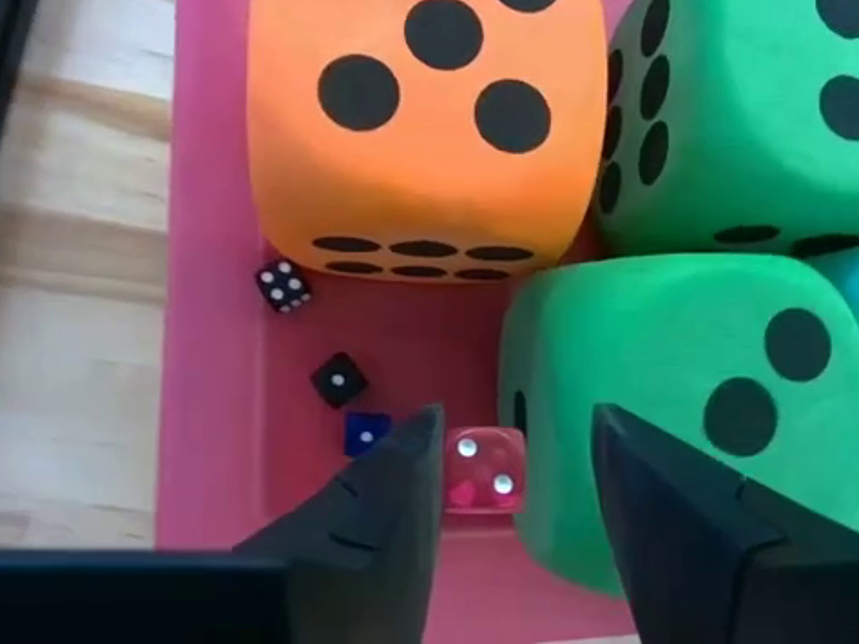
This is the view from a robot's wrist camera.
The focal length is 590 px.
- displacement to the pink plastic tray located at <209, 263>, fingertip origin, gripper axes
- 3.7 inches to the left, then 0.3 inches up, then 3.5 inches forward
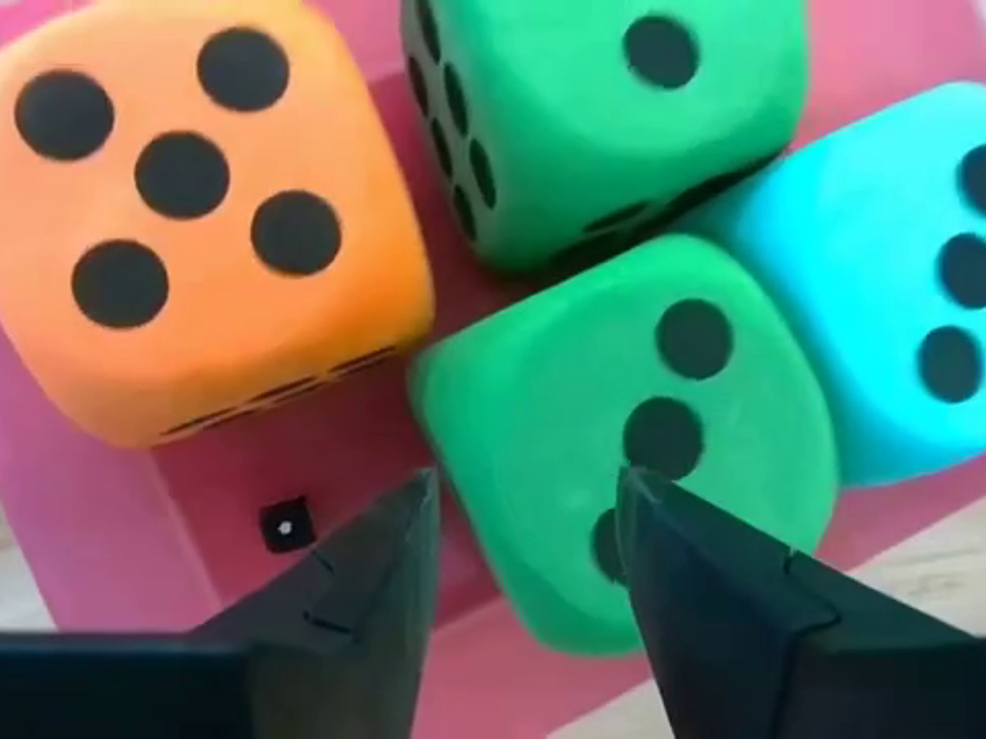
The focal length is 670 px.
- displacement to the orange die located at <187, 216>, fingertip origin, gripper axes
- 2.4 inches to the left, then 1.6 inches up, then 1.1 inches forward
